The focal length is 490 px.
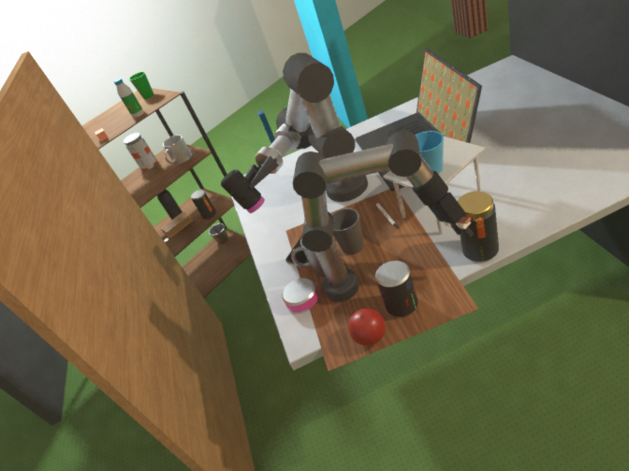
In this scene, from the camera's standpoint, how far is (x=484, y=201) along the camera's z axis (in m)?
1.039

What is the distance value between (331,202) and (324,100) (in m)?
0.318

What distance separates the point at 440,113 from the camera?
1.506m

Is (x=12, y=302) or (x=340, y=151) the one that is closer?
(x=12, y=302)

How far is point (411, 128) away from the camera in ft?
5.272

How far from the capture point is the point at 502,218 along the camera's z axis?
119.7 cm

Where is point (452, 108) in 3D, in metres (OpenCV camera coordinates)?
(0.408, -0.374, 1.429)

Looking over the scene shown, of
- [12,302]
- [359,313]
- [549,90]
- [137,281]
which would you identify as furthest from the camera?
[549,90]

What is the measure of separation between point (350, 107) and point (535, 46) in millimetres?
1339

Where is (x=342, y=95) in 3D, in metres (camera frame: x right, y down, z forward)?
(0.159, -0.799, 2.803)

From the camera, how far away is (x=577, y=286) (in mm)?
1692

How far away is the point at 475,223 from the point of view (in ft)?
3.397

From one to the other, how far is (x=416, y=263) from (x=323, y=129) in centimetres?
44.0

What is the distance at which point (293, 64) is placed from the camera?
1.237 m

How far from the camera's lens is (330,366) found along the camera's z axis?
3.406 feet

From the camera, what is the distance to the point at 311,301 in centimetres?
116.6

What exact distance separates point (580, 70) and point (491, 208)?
2.584 feet

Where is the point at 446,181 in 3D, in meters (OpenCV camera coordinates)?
(0.308, -0.126, 1.134)

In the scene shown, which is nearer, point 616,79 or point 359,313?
point 359,313

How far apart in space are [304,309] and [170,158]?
3.962ft

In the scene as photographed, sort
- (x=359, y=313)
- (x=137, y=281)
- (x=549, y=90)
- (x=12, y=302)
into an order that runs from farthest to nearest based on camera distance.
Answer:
(x=549, y=90) → (x=137, y=281) → (x=359, y=313) → (x=12, y=302)

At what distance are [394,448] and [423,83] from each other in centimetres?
115.8
